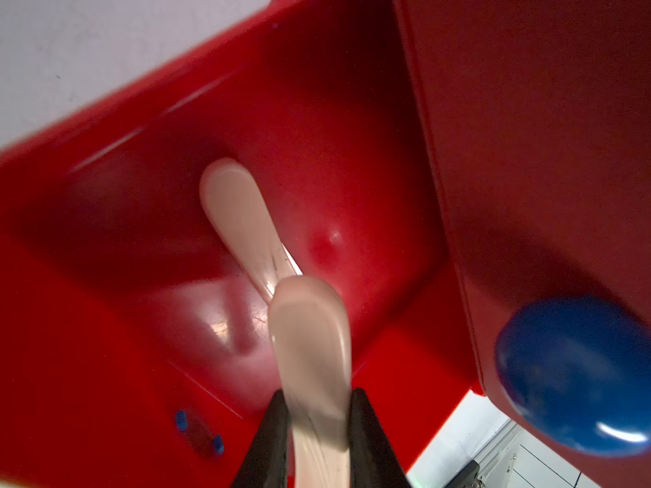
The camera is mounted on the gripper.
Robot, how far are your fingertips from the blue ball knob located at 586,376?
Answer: Roughly 74 millimetres.
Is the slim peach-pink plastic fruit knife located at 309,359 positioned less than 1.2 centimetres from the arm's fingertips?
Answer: No.
